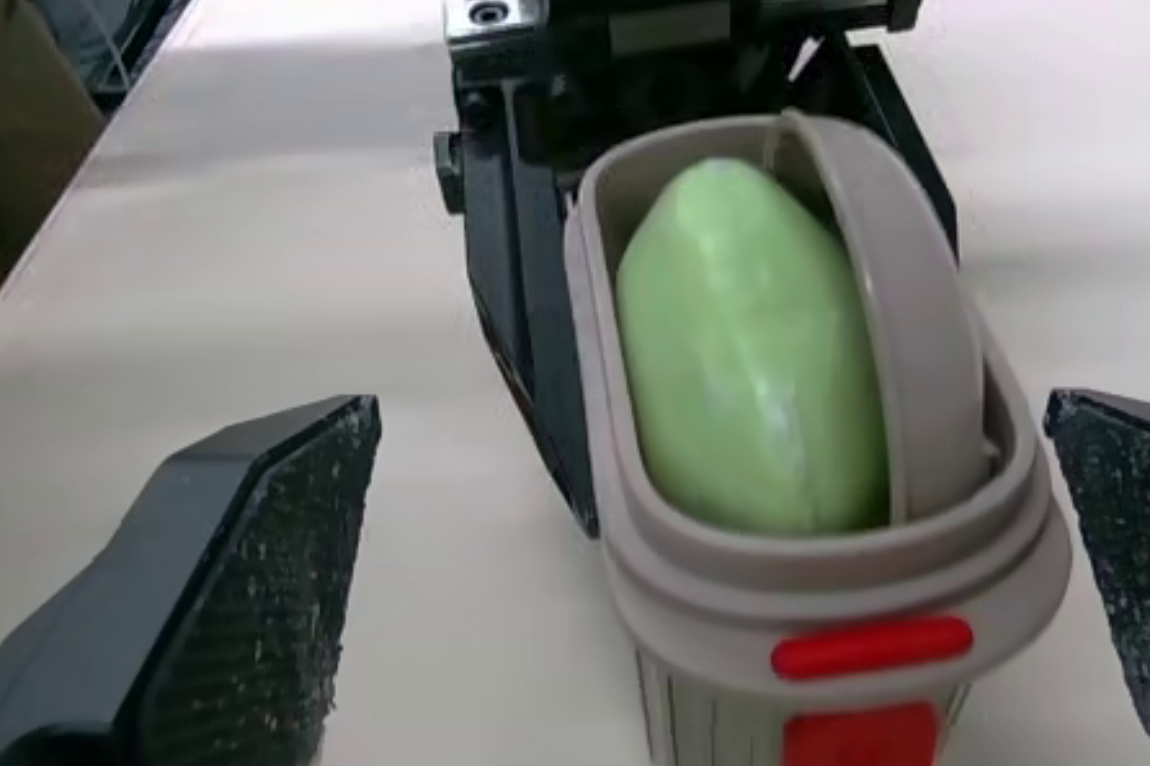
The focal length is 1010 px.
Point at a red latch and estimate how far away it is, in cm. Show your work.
Position in the image: (870, 651)
Endpoints: (772, 662), (971, 630)
Span in the image = √((971 - 772)² + (662 - 630)²) = 202 px
Physical span ≈ 1.8 cm
Depth = focal length · physical span / span in the image = 1010 · 1.8 / 202 = 9.0 cm
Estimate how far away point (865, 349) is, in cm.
9.9
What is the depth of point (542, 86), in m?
0.158
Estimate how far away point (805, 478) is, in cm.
9.5
